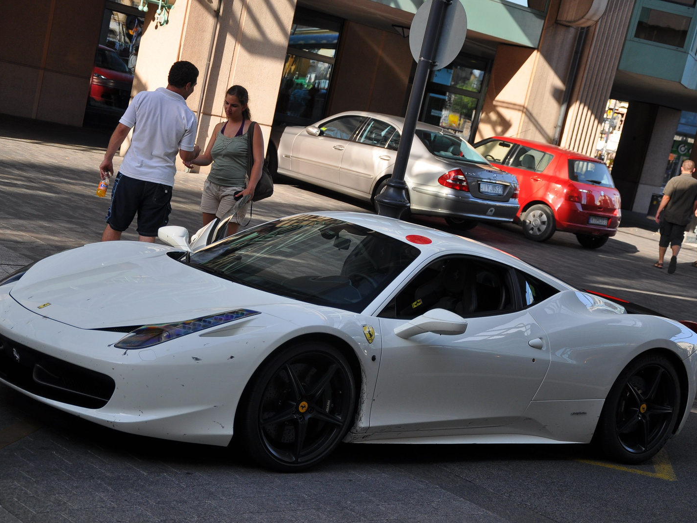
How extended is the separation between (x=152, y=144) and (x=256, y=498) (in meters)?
3.42

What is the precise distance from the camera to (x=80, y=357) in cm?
364

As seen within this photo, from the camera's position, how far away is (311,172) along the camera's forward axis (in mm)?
14438

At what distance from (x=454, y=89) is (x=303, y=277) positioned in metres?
18.9

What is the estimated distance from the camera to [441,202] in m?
12.9

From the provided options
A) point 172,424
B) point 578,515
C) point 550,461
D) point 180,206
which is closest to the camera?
point 172,424

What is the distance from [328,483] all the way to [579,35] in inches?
691

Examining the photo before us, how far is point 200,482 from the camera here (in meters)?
3.73

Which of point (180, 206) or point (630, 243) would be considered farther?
point (630, 243)

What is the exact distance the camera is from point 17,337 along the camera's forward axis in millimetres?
3821

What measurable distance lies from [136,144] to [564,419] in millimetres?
3647

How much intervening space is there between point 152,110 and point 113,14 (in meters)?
13.1

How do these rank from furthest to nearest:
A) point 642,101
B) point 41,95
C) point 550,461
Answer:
point 642,101
point 41,95
point 550,461

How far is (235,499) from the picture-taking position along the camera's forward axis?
362cm

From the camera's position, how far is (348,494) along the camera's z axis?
399cm

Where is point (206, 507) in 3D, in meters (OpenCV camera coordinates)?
(-0.60, 1.03, 3.48)

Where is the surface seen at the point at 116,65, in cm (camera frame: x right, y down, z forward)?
(-522, -440, 1862)

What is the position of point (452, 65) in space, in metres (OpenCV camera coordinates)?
(2.81, -5.31, 22.59)

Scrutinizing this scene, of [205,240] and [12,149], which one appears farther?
[12,149]

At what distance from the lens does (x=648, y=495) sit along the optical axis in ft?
16.5

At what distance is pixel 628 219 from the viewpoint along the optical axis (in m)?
25.4

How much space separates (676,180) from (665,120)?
17.3m

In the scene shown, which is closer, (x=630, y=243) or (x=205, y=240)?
(x=205, y=240)
